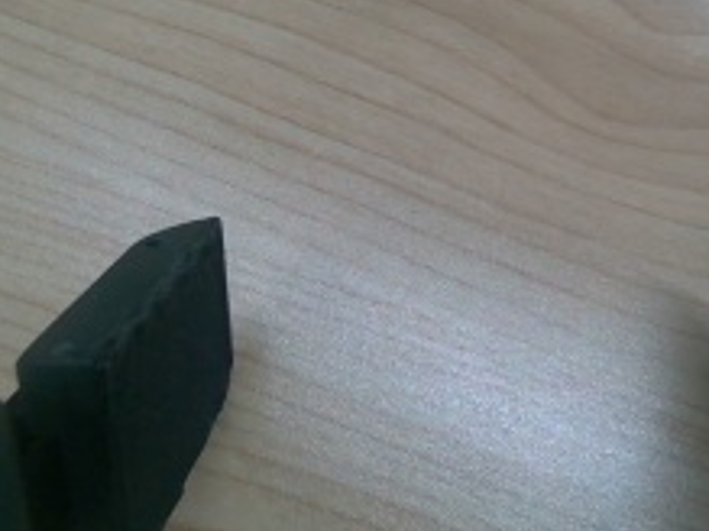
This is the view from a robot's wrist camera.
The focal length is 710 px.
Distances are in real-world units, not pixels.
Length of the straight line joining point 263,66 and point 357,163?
1.1 inches

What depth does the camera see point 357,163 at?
4.8 inches

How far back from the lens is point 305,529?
3.8 inches

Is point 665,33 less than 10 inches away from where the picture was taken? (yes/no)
Yes

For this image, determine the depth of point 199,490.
4.0 inches

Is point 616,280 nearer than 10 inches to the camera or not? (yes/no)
Yes

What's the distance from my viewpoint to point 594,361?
4.1 inches

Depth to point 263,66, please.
5.3 inches

